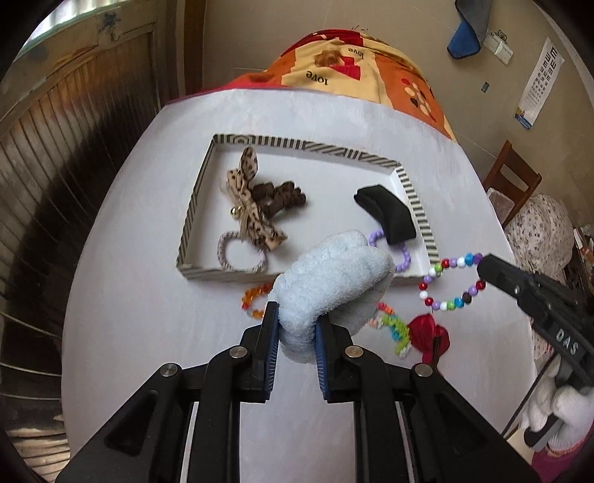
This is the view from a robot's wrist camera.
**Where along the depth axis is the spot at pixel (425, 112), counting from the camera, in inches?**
About 18.0 in.

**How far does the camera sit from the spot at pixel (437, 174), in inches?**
About 17.2 in.

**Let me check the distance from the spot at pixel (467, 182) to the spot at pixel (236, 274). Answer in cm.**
59.3 cm

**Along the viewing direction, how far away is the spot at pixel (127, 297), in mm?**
The depth is 204 mm.

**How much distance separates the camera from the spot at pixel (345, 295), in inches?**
It's roughly 4.2 in from the lens.

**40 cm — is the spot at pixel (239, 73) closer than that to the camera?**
nope

